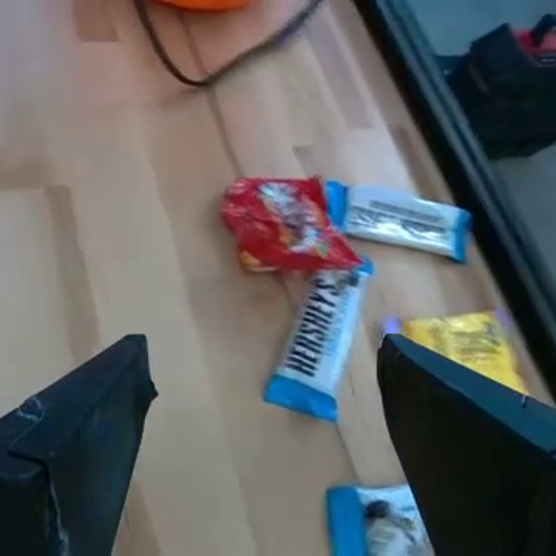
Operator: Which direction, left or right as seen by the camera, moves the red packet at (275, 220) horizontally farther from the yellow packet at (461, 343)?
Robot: left
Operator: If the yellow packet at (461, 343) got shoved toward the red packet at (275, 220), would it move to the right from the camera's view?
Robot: no
